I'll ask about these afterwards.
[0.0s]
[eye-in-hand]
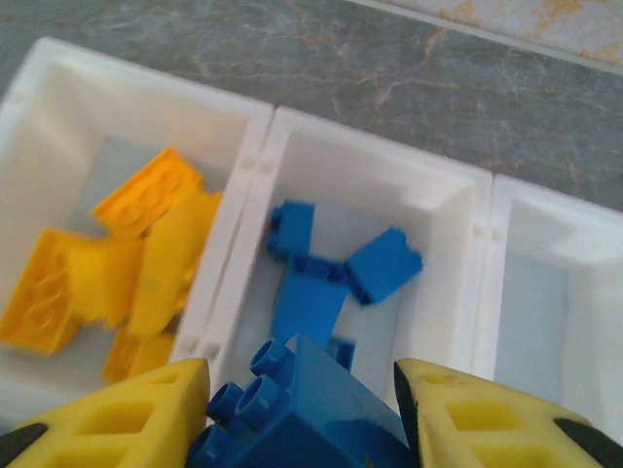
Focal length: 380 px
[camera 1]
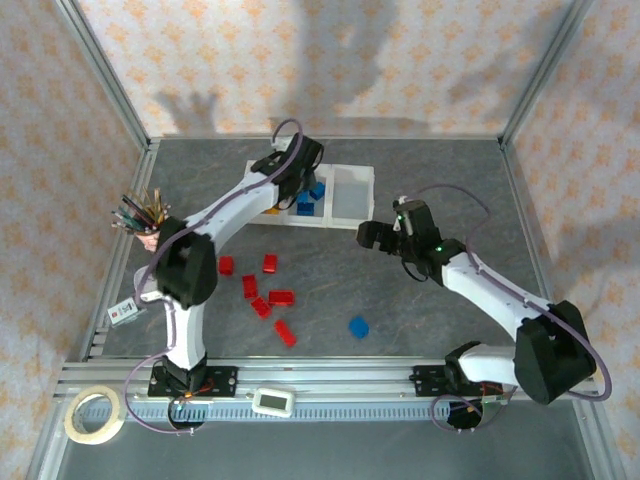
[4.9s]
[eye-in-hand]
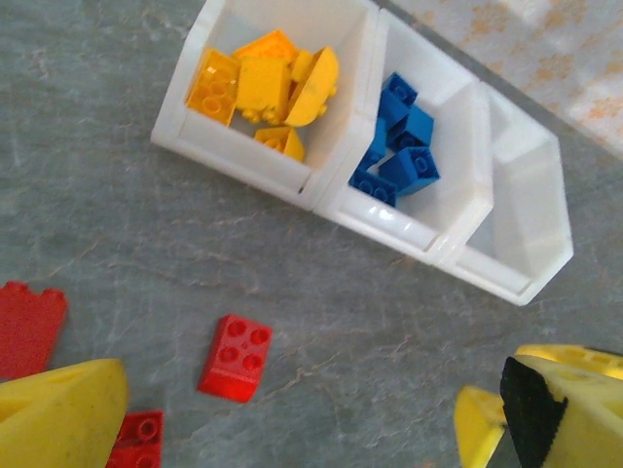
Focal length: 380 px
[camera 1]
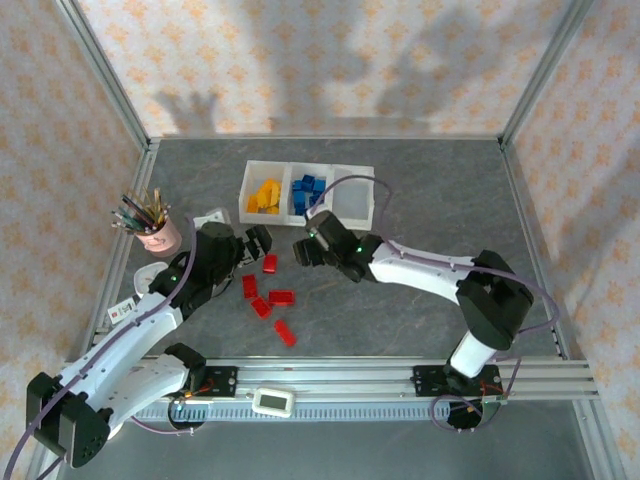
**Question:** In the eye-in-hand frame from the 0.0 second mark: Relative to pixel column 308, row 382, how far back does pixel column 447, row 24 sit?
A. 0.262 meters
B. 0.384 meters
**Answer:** A

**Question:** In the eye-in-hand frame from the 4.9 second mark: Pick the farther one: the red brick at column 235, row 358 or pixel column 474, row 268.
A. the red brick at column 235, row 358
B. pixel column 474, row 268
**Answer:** B

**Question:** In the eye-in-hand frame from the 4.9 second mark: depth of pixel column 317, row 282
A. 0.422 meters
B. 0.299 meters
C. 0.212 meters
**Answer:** B

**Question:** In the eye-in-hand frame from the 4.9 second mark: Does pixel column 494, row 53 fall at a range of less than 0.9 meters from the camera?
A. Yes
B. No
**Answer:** A

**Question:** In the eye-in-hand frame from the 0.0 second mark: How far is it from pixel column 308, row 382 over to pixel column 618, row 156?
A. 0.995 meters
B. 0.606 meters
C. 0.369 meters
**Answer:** C

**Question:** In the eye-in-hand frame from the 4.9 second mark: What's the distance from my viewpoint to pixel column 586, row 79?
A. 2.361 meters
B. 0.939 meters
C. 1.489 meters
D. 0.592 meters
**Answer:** D

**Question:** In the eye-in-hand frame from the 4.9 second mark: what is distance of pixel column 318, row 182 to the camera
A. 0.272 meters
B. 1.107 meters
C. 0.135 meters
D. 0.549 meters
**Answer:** A

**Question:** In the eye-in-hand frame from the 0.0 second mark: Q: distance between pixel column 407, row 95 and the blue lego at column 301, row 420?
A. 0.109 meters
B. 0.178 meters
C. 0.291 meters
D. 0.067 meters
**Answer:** C

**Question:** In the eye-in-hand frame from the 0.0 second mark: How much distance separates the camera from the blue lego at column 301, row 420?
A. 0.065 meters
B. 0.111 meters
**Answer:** A

